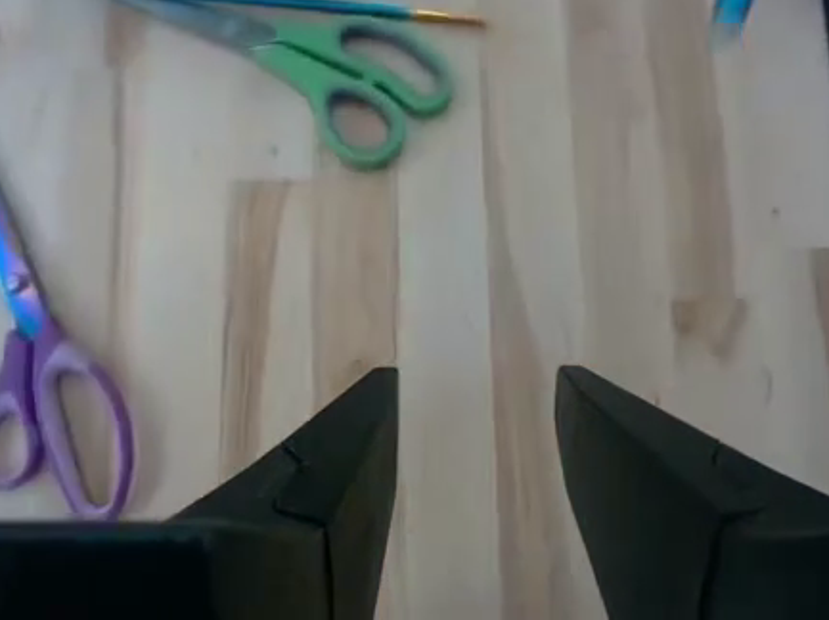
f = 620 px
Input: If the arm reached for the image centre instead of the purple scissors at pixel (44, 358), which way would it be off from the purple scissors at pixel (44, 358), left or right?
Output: right
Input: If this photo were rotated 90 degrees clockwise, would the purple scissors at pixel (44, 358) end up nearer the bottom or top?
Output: top
